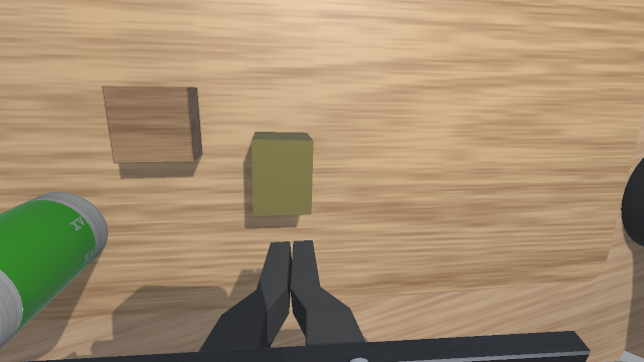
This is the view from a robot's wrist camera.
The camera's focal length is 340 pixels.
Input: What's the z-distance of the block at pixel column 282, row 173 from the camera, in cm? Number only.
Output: 16.9
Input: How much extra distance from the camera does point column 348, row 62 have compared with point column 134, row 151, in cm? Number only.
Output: 2.7
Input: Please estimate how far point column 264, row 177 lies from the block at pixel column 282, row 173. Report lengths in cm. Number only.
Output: 0.9
